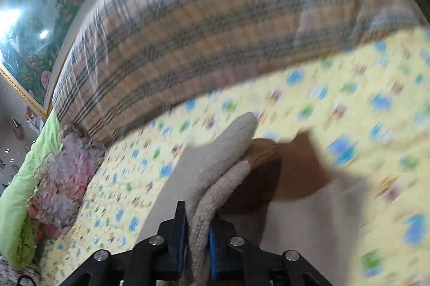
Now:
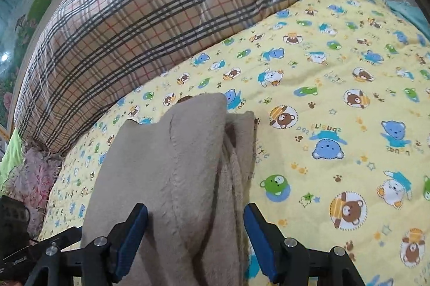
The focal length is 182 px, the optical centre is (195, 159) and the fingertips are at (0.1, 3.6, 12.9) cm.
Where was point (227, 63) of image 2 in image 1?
[330, 94]
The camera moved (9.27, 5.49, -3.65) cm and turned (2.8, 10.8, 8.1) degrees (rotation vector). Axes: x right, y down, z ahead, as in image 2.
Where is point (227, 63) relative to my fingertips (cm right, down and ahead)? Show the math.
Match in image 1: (330, 94)
Lens distortion: too large to triangulate
Estimated depth: about 28.0 cm
Right of the camera: about 5.6 cm
Down from the camera: about -16.8 cm
Offset = (right, down, depth) - fingertips = (5.6, -16.8, 28.0) - (0.1, 3.6, 12.9) = (5.5, -20.4, 15.1) cm
Between the fingers? no
